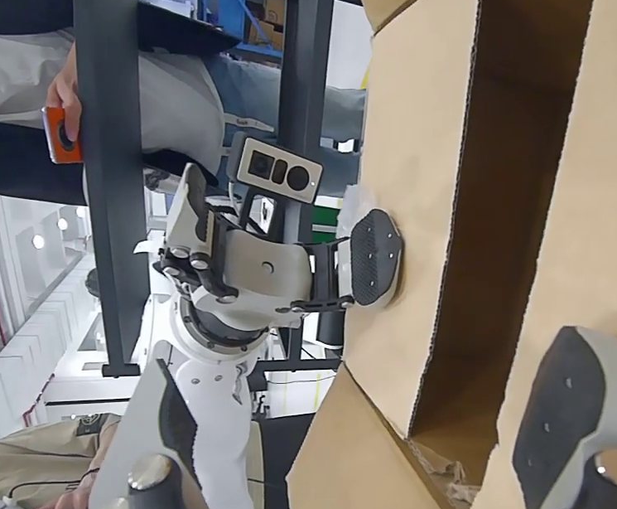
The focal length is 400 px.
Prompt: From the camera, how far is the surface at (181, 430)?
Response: 0.10 m

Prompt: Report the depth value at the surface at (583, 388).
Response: 0.07 m

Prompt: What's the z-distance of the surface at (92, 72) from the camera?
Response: 0.66 m

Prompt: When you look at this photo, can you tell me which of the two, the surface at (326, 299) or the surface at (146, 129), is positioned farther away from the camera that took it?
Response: The surface at (146, 129)

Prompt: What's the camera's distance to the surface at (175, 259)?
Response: 0.25 m

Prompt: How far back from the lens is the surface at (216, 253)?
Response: 0.24 m

